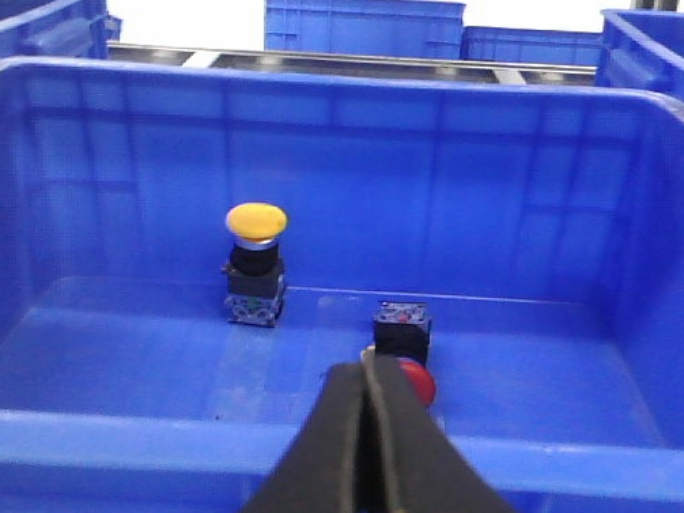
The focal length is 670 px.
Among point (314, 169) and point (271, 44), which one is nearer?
point (314, 169)

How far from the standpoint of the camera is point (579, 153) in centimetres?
43.8

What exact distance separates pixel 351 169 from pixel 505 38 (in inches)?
58.43

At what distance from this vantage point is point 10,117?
422 mm

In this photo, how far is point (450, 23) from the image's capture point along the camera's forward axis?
4.788ft

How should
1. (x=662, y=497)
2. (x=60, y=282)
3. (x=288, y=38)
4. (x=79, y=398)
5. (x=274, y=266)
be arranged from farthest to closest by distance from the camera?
(x=288, y=38)
(x=60, y=282)
(x=274, y=266)
(x=79, y=398)
(x=662, y=497)

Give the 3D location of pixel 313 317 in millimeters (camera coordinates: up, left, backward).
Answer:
(-43, 20, -473)

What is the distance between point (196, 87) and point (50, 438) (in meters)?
0.310

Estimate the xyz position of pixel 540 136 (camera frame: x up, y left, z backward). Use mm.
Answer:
(78, -130, -434)

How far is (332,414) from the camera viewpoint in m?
0.094

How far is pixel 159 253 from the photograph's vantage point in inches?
19.29

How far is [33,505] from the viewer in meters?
0.168

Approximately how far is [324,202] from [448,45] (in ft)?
3.698

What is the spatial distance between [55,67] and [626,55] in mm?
494

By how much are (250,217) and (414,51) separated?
1153 mm

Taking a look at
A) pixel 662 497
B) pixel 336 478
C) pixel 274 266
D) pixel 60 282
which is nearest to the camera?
pixel 336 478

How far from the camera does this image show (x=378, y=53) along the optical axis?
1.475 m

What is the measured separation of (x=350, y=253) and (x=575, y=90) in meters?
0.187

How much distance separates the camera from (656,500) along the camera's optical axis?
0.147 m

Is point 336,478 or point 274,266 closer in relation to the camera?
point 336,478

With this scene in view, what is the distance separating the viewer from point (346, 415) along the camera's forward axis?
93 millimetres

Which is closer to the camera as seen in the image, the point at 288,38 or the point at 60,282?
the point at 60,282

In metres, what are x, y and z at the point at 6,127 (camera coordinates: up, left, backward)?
(0.081, 0.209, -0.420)
